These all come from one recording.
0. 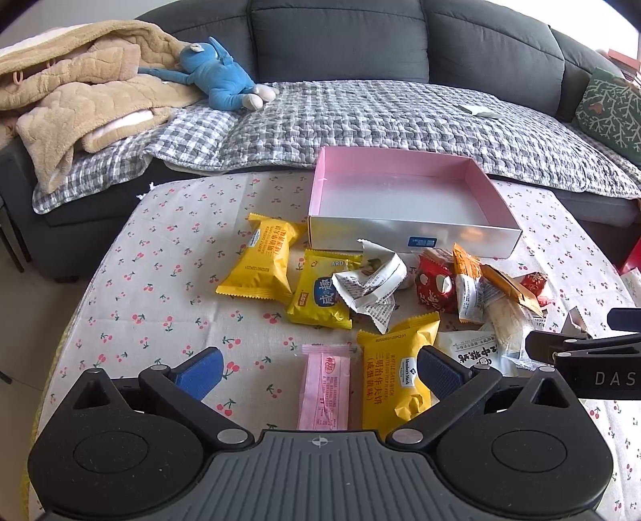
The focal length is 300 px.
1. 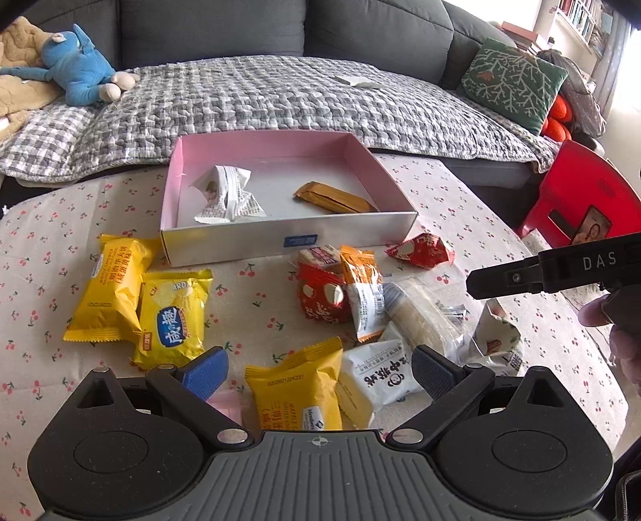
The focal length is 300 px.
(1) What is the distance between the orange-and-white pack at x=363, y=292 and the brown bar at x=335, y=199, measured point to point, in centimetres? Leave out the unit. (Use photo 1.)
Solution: 15.0
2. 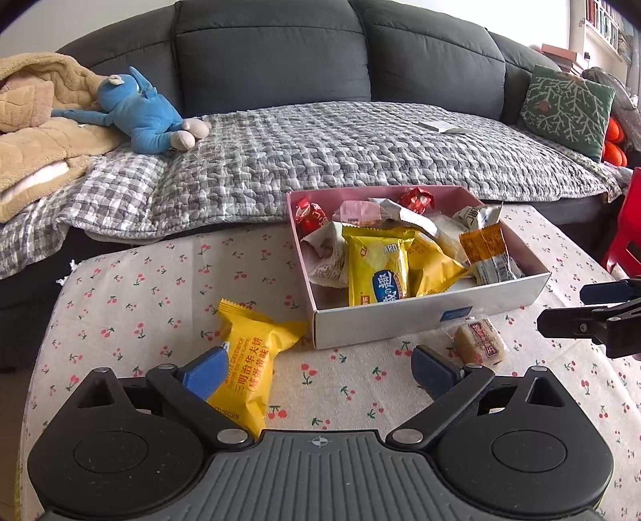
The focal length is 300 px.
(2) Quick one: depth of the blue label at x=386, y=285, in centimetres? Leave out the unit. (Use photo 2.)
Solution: 24.5
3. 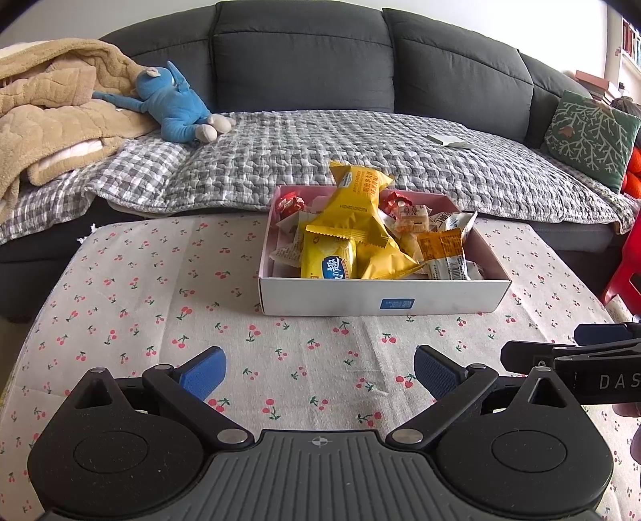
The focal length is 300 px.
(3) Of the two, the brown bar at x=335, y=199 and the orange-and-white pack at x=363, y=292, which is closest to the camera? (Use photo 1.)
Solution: orange-and-white pack
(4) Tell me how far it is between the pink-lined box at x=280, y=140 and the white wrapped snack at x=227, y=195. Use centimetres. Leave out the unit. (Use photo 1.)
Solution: 16.7
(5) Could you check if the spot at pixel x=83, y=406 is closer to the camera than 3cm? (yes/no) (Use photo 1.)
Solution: no
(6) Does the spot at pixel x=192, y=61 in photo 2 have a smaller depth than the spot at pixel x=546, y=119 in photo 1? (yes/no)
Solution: yes
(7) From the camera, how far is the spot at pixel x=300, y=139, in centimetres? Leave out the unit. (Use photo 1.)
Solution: 39.8
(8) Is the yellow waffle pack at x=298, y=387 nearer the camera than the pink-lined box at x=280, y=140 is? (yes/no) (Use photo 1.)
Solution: yes
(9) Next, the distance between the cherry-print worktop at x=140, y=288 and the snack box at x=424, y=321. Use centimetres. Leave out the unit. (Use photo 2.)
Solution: 29.3
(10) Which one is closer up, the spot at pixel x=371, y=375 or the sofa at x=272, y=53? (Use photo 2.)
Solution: spot at pixel x=371, y=375
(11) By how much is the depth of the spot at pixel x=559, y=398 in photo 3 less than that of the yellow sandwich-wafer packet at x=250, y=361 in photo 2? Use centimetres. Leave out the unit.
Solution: 12.3
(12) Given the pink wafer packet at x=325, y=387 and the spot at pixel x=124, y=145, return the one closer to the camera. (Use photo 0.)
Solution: pink wafer packet at x=325, y=387
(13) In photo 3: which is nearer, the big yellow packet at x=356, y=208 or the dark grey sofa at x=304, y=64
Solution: big yellow packet
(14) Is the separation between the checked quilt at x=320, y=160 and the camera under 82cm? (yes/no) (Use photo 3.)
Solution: yes
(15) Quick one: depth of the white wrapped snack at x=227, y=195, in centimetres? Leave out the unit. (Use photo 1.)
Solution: 27.2
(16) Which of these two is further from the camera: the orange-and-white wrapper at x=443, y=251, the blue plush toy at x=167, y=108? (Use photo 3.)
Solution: blue plush toy
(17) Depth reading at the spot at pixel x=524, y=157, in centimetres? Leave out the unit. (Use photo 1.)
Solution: 62.1
